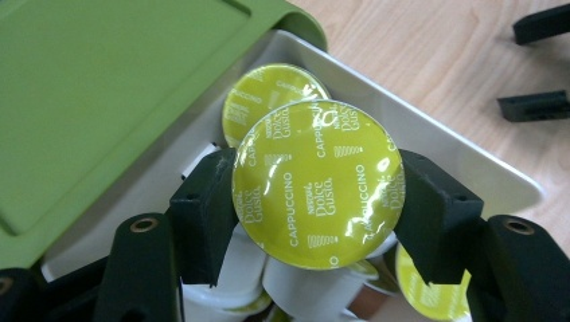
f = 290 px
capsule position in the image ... <317, 183>
